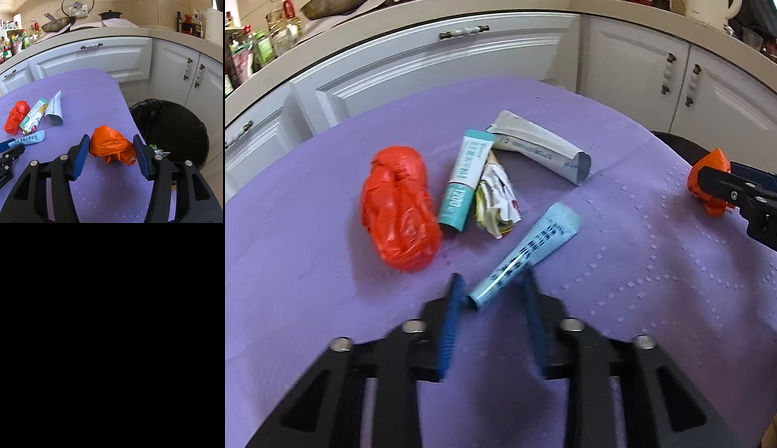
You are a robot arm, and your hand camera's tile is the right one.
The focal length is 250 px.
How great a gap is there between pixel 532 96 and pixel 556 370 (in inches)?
11.58

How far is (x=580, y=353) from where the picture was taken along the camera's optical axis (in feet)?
0.21

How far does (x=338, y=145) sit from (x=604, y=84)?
73.6 centimetres

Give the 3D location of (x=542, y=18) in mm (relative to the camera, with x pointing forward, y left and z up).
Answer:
(469, -118, 542)

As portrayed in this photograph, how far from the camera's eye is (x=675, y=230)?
13.7 centimetres

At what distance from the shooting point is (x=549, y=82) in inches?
25.08

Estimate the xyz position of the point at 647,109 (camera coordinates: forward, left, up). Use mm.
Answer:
(545, -419, 318)

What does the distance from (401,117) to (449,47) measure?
310mm

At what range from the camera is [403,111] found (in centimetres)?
27.3

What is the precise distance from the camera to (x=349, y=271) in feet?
0.44

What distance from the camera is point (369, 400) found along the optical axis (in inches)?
3.28

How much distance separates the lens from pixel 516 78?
330 millimetres

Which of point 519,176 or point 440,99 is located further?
point 440,99

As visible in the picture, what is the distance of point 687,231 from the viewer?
0.14 m

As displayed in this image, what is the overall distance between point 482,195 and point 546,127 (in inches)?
4.69

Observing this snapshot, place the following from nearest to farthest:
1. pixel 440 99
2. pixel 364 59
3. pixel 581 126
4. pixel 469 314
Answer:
pixel 469 314 < pixel 581 126 < pixel 440 99 < pixel 364 59

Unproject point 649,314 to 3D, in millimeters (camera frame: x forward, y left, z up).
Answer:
(107, -80, -49)

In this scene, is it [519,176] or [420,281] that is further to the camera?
[519,176]

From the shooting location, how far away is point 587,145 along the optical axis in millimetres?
200

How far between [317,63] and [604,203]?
57.6cm

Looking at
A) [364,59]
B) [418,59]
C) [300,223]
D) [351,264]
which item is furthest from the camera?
[418,59]

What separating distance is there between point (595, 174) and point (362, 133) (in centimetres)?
26.4

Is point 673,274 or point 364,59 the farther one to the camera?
point 364,59
